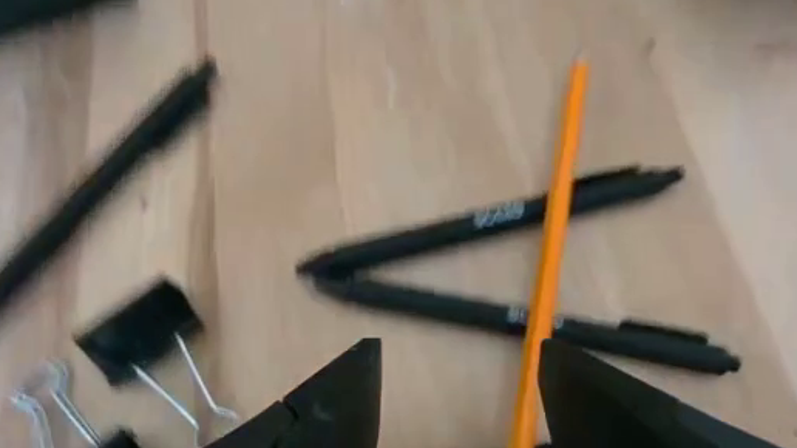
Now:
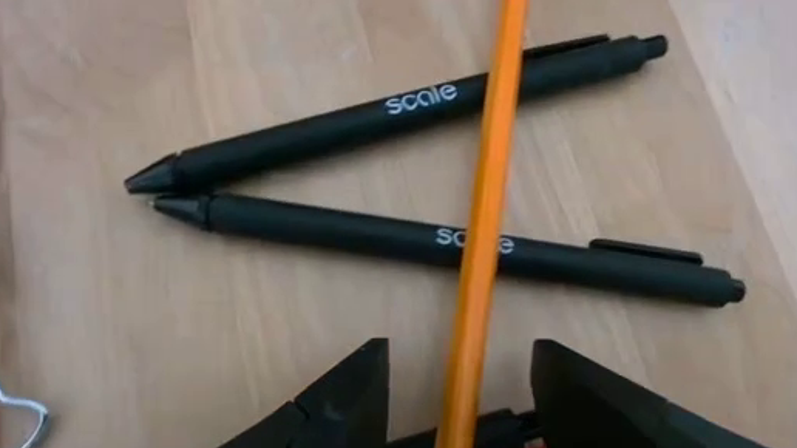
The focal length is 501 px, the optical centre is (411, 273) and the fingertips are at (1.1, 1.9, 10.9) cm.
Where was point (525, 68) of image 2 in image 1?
[575, 192]
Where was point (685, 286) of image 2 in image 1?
[693, 359]
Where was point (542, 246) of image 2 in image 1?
[586, 323]
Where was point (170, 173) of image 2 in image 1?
[327, 262]
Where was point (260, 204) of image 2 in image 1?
[384, 285]
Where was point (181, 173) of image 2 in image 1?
[333, 263]
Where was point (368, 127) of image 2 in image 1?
[461, 232]
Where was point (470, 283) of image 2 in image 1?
[531, 347]
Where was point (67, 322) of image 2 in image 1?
[253, 359]
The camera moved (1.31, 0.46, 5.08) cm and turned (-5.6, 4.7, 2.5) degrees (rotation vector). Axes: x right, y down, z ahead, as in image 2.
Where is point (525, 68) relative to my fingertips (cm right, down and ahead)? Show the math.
Match in image 1: (575, 192)
Lens distortion: small
With the camera's turn undone = (575, 192) rotated by (5.6, -4.7, -2.5) degrees = (529, 137)
Parallax in y = 137 − 68 = 69 px
Pixels from centre = 137 − 273 = -136 px
Depth = (focal length × move down − pixels from centre × move ahead) ÷ parallax = (501 × 0.46 − (-136) × 5.08) ÷ 69 = (230.46 − (-690.88)) ÷ 69 = 921.34 ÷ 69 = 13.4 cm
Right of the camera = (x − centre x) × depth ÷ focal length = (525 − 411) × 13.4 ÷ 501 = 3.0 cm
Down from the camera = (y − centre y) × depth ÷ focal length = (68 − 273) × 13.4 ÷ 501 = -5.5 cm
Offset = (right, down, depth) − fingertips = (3.0, -5.5, 13.4) − (1.1, 1.9, 10.9) = (1.9, -7.4, 2.5) cm
Would closing now pinch that exact spot? no
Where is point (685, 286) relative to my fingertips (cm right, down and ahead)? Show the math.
Match in image 1: (693, 359)
Lens distortion: small
With the camera's turn undone = (693, 359) rotated by (5.6, -4.7, -2.5) degrees = (641, 296)
Parallax in x = 641 − 685 = -44 px
Pixels from centre = 641 − 411 = 230 px
Depth = (focal length × move right − pixels from centre × move ahead) ÷ parallax = (501 × 1.31 − 230 × 5.08) ÷ (-44) = (656.31 − 1168.4) ÷ (-44) = -512.09 ÷ (-44) = 11.6 cm
Right of the camera = (x − centre x) × depth ÷ focal length = (685 − 411) × 11.6 ÷ 501 = 6.3 cm
Down from the camera = (y − centre y) × depth ÷ focal length = (286 − 273) × 11.6 ÷ 501 = 0.3 cm
Offset = (right, down, depth) − fingertips = (6.3, 0.3, 11.6) − (1.1, 1.9, 10.9) = (5.2, -1.6, 0.7) cm
Would closing now pinch that exact spot? no
